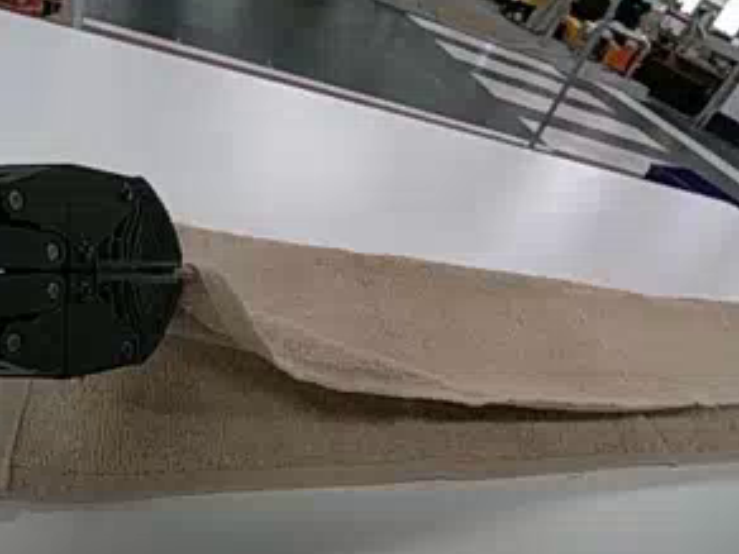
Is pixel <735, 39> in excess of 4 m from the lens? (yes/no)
yes

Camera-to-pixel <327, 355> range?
0.29 m

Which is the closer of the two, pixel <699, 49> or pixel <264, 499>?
pixel <264, 499>

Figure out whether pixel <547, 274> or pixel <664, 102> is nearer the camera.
pixel <547, 274>

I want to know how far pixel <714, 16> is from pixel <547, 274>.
8.92 m

